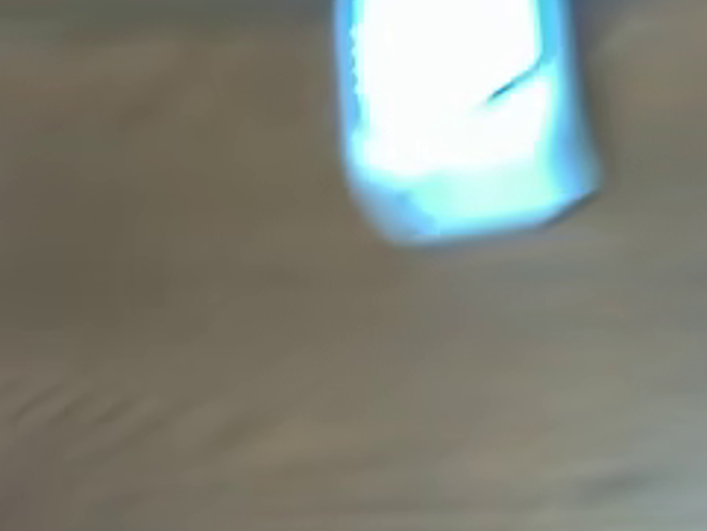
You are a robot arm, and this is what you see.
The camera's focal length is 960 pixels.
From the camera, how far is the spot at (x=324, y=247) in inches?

19.5 in, roughly.

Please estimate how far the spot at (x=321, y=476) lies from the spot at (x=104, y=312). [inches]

Approximately 7.2 in.

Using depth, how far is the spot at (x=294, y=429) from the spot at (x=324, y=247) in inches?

Roughly 3.8 in.

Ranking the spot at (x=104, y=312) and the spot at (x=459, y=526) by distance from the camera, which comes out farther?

The spot at (x=104, y=312) is more distant.

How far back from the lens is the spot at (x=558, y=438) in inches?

The spot at (x=558, y=438) sits about 15.4 in away.

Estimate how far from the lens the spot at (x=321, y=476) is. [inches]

It's 17.2 in away.

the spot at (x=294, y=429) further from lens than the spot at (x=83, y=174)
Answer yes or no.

no

